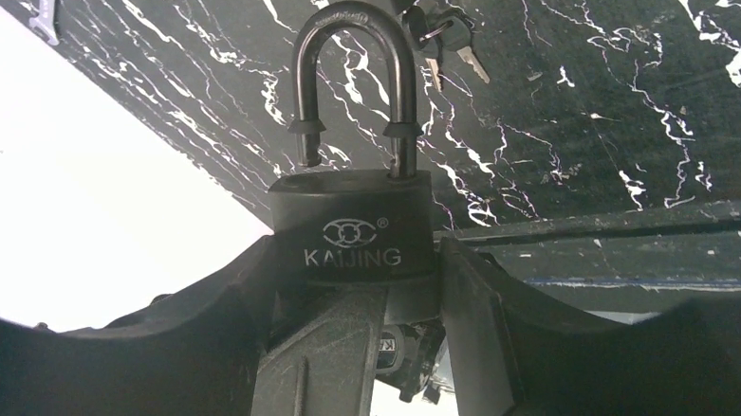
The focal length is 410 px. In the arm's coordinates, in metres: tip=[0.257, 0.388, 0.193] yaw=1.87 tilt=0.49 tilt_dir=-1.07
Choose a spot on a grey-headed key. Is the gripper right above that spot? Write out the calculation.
Grey-headed key: pixel (454, 36)
Spot straight below the gripper: (346, 241)
Offset right in the image ~ -0.015 m (as if seen from straight overhead; perspective puts the point's pixel right of the landing spot)
Offset up in the image ~ -0.022 m (as if seen from straight overhead; perspective puts the point's pixel above the landing spot)
Image right, in the arm's axes = (cos(yaw), sin(yaw)) = (cos(1.87), sin(1.87)) = (-0.295, 0.956)
Image up, in the arm's axes = (-sin(yaw), cos(yaw)) = (-0.956, -0.295)
Move = offset right * image right + offset up * image up = -0.015 * (-0.295, 0.956) + (-0.022) * (-0.956, -0.295) = (0.025, -0.008) m
Goal = tip + move = (0.257, 0.388) + (0.025, -0.008) = (0.282, 0.380) m
Distance to move = sqrt(0.025**2 + (-0.008)**2) = 0.026 m
Lined up (within 0.02 m)? 0.026 >= 0.02, so no
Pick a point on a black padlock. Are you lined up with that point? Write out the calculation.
Black padlock: pixel (351, 216)
Spot straight below the gripper: (346, 241)
Offset right in the image ~ 0.004 m
Offset up in the image ~ 0.024 m
Image right, in the arm's axes = (cos(yaw), sin(yaw)) = (cos(1.87), sin(1.87)) = (-0.295, 0.956)
Image up, in the arm's axes = (-sin(yaw), cos(yaw)) = (-0.956, -0.295)
Move = offset right * image right + offset up * image up = 0.004 * (-0.295, 0.956) + 0.024 * (-0.956, -0.295) = (-0.024, -0.003) m
Goal = tip + move = (0.257, 0.388) + (-0.024, -0.003) = (0.233, 0.385) m
Distance to move = sqrt((-0.024)**2 + (-0.003)**2) = 0.024 m
Lined up (within 0.02 m)? 0.024 >= 0.02, so no
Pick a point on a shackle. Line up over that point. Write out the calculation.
Shackle: pixel (348, 13)
Spot straight below the gripper: (346, 241)
Offset right in the image ~ -0.017 m
Offset up in the image ~ 0.065 m
Image right, in the arm's axes = (cos(yaw), sin(yaw)) = (cos(1.87), sin(1.87)) = (-0.295, 0.956)
Image up, in the arm's axes = (-sin(yaw), cos(yaw)) = (-0.956, -0.295)
Move = offset right * image right + offset up * image up = -0.017 * (-0.295, 0.956) + 0.065 * (-0.956, -0.295) = (-0.057, -0.035) m
Goal = tip + move = (0.257, 0.388) + (-0.057, -0.035) = (0.200, 0.353) m
Distance to move = sqrt((-0.057)**2 + (-0.035)**2) = 0.067 m
Already lined up (within 0.02 m)? 0.067 >= 0.02, so no
